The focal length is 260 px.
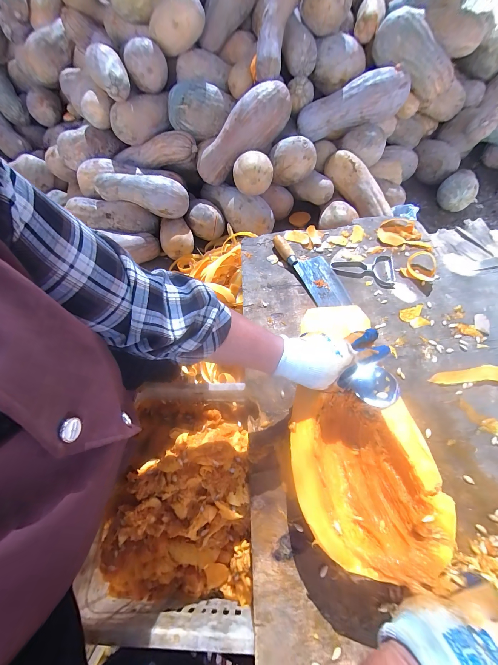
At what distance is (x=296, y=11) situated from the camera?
102.1 centimetres

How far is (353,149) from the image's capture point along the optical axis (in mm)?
1114

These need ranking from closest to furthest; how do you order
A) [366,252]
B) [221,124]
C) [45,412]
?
[45,412] → [366,252] → [221,124]

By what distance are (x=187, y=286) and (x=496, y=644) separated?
45.1 cm

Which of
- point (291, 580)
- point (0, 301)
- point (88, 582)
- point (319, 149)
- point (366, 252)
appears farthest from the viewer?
point (319, 149)

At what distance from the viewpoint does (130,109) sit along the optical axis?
100.6 cm

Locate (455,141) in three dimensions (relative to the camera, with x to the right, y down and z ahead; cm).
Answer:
(104.3, -95.9, 131.0)

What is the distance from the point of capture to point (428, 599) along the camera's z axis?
0.259 meters

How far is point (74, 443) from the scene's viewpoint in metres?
0.194

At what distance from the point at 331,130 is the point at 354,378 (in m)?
1.287

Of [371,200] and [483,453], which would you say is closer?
[483,453]

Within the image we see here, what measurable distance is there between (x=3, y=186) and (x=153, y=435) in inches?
18.51

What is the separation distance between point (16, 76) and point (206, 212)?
49.99 inches

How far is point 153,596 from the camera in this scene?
1.401ft

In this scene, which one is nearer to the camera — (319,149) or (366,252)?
(366,252)

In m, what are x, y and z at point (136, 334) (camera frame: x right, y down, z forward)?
(-0.116, 0.002, 0.267)

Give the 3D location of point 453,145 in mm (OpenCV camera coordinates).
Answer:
(1024, -934, 1301)

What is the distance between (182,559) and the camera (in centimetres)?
42.8

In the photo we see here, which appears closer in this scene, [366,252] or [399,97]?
[366,252]

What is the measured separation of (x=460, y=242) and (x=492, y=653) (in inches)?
29.75

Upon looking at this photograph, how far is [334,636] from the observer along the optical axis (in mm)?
320

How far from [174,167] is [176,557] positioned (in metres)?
1.333

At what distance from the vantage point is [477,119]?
1215 mm
